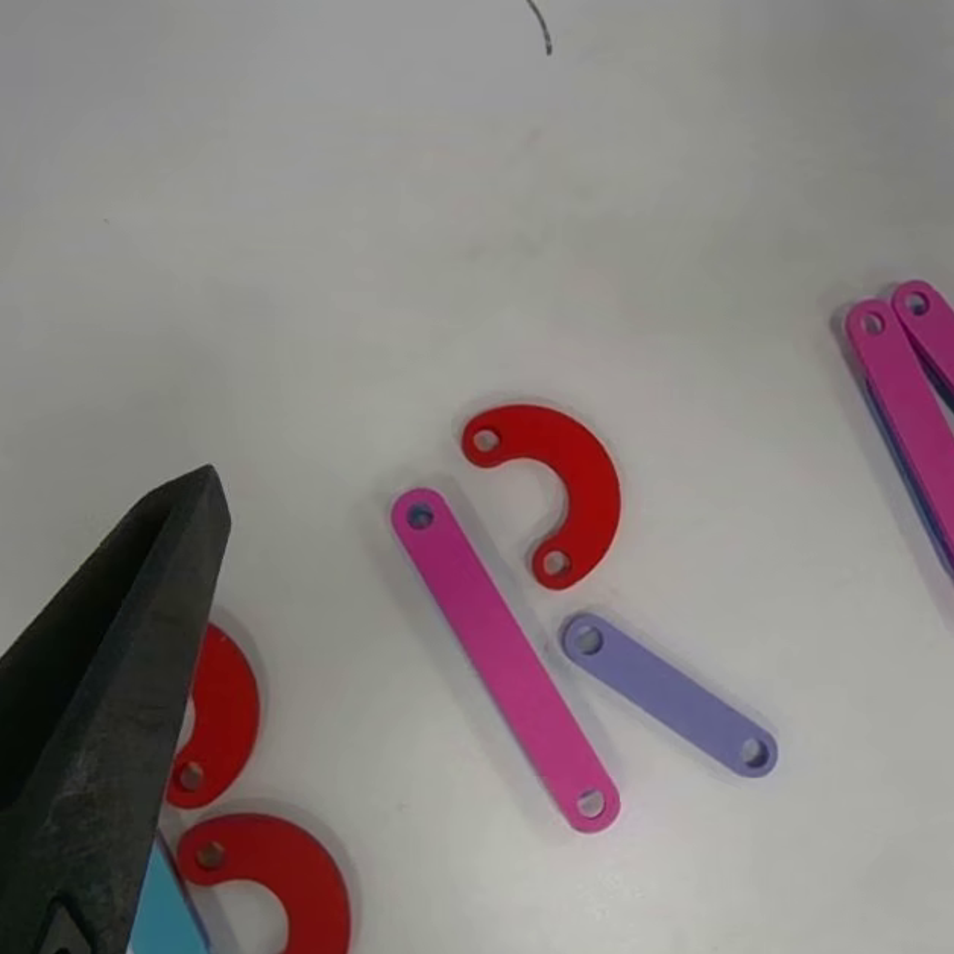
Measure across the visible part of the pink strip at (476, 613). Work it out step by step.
Real size ≈ 13.2 cm
Edge pixels: (405, 493), (604, 827)
Size in pixels = √((604 − 405)² + (827 − 493)²) = 389 px
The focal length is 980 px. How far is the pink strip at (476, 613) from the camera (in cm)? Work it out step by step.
Distance = focal length × real size ÷ size in pixels = 980 × 13.2 ÷ 389 = 33.3 cm
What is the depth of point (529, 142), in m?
0.373
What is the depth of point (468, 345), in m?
0.359
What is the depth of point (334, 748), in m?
0.334
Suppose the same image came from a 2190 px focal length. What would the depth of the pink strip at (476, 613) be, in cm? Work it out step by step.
Distance = focal length × real size ÷ size in pixels = 2190 × 13.2 ÷ 389 = 74.3 cm
